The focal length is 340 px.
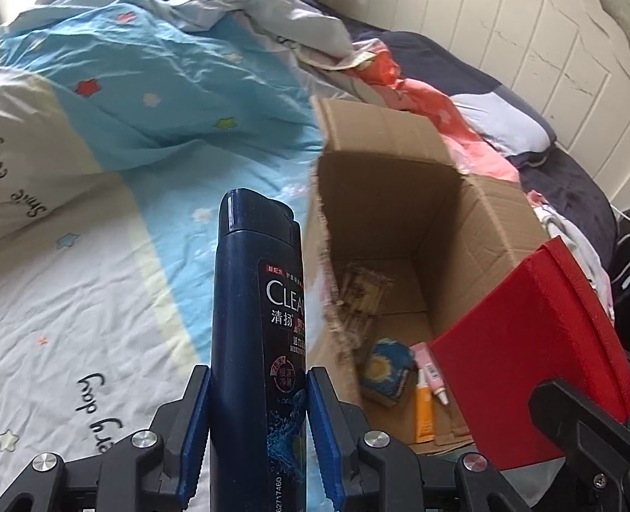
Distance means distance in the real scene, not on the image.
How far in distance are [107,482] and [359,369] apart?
308 mm

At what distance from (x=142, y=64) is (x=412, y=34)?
90.2 centimetres

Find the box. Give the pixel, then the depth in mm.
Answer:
(480, 245), 306 mm

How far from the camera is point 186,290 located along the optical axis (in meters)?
0.368

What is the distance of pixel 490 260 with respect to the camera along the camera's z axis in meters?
0.290

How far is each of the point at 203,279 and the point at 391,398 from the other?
0.247m

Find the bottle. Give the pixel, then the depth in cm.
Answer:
[255, 382], 9.5 cm

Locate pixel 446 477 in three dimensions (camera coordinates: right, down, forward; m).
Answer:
(0.035, 0.053, 0.067)

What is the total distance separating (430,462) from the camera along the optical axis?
0.072 m

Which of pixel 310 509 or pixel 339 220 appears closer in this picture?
pixel 310 509

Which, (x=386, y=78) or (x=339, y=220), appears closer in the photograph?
(x=339, y=220)

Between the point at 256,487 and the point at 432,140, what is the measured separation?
35.1 centimetres

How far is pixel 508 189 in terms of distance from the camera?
321 millimetres

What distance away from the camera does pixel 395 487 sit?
0.060 meters

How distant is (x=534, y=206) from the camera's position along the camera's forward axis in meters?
0.504

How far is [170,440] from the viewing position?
6.9cm

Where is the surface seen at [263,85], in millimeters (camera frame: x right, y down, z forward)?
(-72, -273, 488)

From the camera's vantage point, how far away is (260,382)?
96 millimetres

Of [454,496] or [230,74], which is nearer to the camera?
[454,496]
